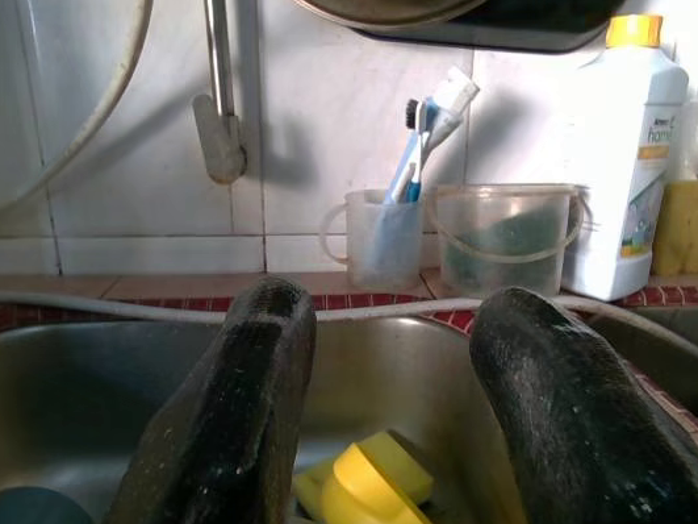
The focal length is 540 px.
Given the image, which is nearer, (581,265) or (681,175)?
(581,265)

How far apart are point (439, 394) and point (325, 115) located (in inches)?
10.40

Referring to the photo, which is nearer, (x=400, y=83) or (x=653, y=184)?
(x=653, y=184)

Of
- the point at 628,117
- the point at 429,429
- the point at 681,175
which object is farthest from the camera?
the point at 681,175

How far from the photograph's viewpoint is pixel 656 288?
481 millimetres

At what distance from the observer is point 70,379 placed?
1.402 feet

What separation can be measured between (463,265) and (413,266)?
0.056 meters

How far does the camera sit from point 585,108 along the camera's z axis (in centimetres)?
42.8

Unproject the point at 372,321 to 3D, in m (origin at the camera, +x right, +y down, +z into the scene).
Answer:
(0.020, 0.049, 0.437)

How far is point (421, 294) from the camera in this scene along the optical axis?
45.8 cm

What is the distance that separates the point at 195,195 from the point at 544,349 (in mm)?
453

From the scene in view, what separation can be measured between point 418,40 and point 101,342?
14.59 inches

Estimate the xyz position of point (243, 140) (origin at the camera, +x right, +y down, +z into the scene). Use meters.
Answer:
(-0.094, -0.109, 0.478)

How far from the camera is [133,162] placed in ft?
1.560

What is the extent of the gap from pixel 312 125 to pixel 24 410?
331 millimetres

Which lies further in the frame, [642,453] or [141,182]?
[141,182]

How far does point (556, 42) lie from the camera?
0.461m

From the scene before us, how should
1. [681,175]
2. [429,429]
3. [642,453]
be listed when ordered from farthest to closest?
[681,175], [429,429], [642,453]

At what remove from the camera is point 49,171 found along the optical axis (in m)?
0.452

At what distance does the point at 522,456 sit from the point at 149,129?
46.2 cm

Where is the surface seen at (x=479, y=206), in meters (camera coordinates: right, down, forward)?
(0.099, -0.043, 0.402)

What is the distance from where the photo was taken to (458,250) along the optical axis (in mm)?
419

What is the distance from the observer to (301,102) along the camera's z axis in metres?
0.475
